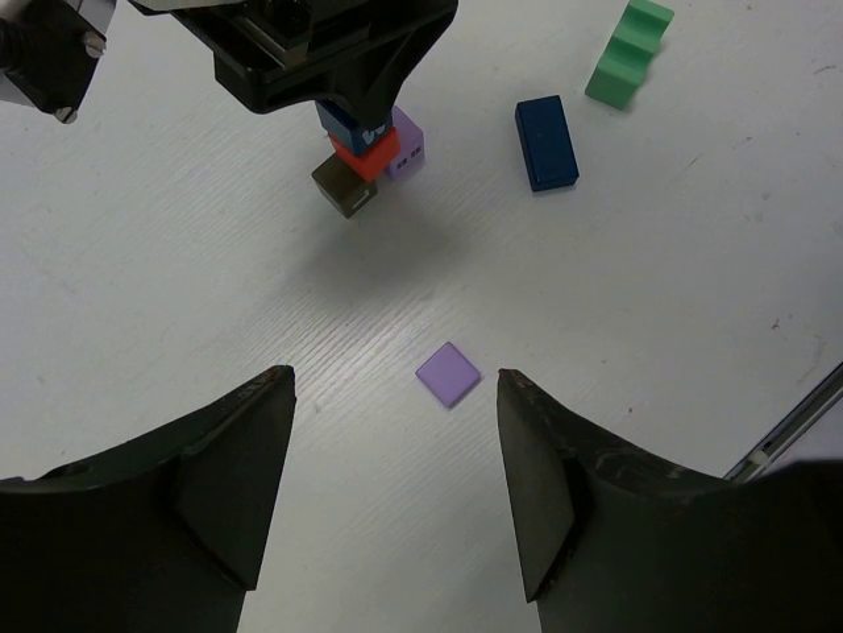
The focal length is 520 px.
**Question:** A person stands opposite the camera, facing it. Is 'reach right from the blue block at [540, 119]' the right advice for getting the dark grey block at [344, 187]?
A) yes
B) no
**Answer:** A

**Question:** If a vertical line is drawn on the image halfway between the green stepped block at [619, 75] and the dark grey block at [344, 187], is the green stepped block at [619, 75] to its left or right?
A) left
B) right
**Answer:** B

**Question:** If a gradient fades the image to black at its bottom edge, which of the green stepped block at [619, 75] or the dark grey block at [344, 187] would be dimmed more?
A) the green stepped block
B) the dark grey block
**Answer:** B

**Question:** Which side of the blue block at [540, 119] is its far side from the gripper, right or left, as the camera sees it?
A) left
B) right
**Answer:** B

**Question:** If the green stepped block at [619, 75] is dragged toward the lilac block at [445, 375], which side of the green stepped block at [619, 75] leads, left or right?
A) right
B) left
**Answer:** B

